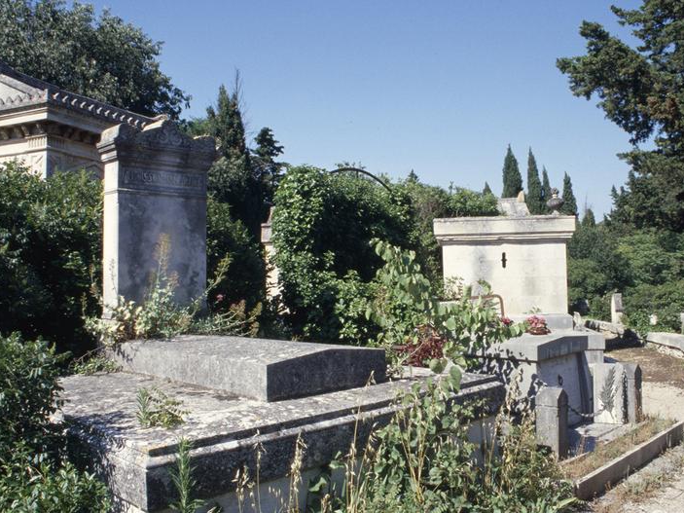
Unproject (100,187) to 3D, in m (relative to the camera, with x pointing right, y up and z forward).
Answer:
(-2.83, 0.81, 7.18)

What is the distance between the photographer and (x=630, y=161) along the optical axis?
19222 mm

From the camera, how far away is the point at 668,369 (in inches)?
502

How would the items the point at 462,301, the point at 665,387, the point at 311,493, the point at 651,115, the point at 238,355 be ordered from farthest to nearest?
1. the point at 651,115
2. the point at 665,387
3. the point at 462,301
4. the point at 238,355
5. the point at 311,493

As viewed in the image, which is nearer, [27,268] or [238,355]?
[238,355]

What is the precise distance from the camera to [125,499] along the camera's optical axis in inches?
105

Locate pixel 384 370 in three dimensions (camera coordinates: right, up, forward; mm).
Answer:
(304, -808, 4357)

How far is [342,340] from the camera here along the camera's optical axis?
8.21 metres

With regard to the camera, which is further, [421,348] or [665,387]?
[665,387]

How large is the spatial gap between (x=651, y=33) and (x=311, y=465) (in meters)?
20.0

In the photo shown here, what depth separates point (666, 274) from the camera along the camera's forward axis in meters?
37.4

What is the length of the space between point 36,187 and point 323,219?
14.0 ft

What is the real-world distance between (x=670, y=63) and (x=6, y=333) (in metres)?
19.4

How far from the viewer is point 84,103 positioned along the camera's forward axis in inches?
565

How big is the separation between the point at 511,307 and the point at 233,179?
1388 cm

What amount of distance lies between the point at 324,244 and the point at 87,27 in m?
19.1

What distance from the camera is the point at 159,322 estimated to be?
5.28 m

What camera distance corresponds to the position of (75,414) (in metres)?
3.33

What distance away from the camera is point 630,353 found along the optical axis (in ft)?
49.8

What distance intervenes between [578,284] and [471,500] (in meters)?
34.5

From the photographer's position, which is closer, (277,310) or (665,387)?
(277,310)

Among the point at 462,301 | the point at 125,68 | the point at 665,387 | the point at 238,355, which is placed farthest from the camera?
the point at 125,68

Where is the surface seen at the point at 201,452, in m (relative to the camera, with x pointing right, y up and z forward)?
(-0.61, -0.86, 2.69)
